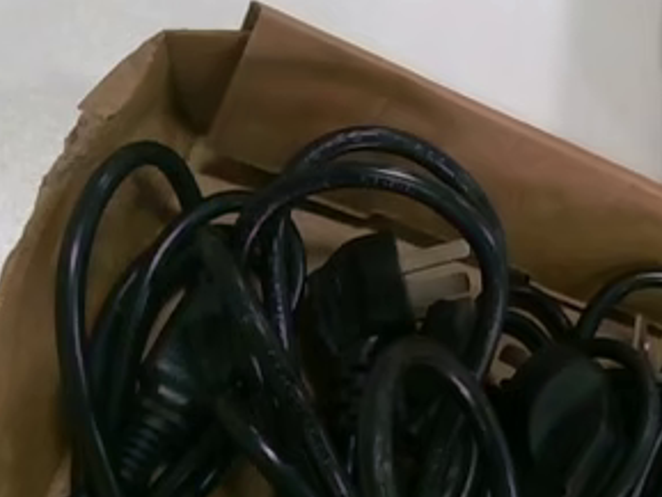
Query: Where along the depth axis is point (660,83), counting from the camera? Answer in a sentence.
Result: Along the camera's viewing axis, point (660,83) is 35.0 centimeters out.
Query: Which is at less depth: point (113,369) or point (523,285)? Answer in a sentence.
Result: Out of point (113,369) and point (523,285), closest to the camera is point (113,369).
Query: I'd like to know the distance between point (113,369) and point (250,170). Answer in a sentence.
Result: The distance from point (113,369) to point (250,170) is 8.1 centimeters.
